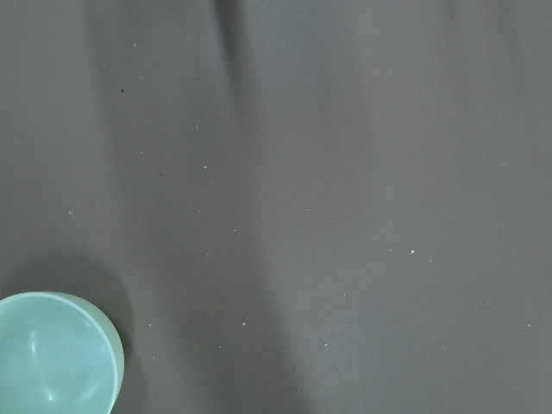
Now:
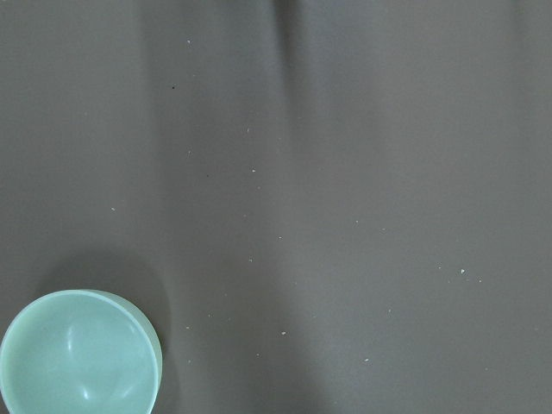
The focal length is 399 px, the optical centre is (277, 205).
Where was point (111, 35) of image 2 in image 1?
[60, 43]
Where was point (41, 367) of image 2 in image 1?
[5, 372]
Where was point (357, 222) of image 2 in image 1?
[308, 210]
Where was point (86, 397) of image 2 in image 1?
[51, 399]
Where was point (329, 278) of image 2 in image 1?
[284, 267]
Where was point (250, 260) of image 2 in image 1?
[207, 254]
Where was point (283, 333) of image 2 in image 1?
[243, 324]
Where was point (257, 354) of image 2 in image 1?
[219, 347]
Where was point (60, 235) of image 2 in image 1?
[20, 241]
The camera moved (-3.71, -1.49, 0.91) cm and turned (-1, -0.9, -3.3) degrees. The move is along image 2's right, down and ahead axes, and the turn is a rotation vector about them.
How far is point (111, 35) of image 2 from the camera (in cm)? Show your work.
In image 1: (60, 43)
Lens distortion: small
Corrected for the turn = (60, 43) rotated by (1, 0.9, 3.3) degrees = (76, 24)
Shift in x = 76 - 111 = -35 px
Pixels from centre = 76 - 277 = -201 px
Depth = (focal length * move right - pixels from centre * move ahead) / shift = (399 * (-3.71) - (-201) * 0.91) / (-35) = (-1480.29 - (-182.91)) / (-35) = -1297.38 / (-35) = 37.1 cm
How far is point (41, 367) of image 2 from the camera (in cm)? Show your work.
In image 1: (5, 372)
Lens distortion: small
Corrected for the turn = (5, 372) rotated by (1, 0.9, 3.3) degrees = (7, 347)
Shift in x = 7 - 41 = -34 px
Pixels from centre = 7 - 277 = -270 px
Depth = (focal length * move right - pixels from centre * move ahead) / shift = (399 * (-3.71) - (-270) * 0.91) / (-34) = (-1480.29 - (-245.7)) / (-34) = -1234.59 / (-34) = 36.3 cm
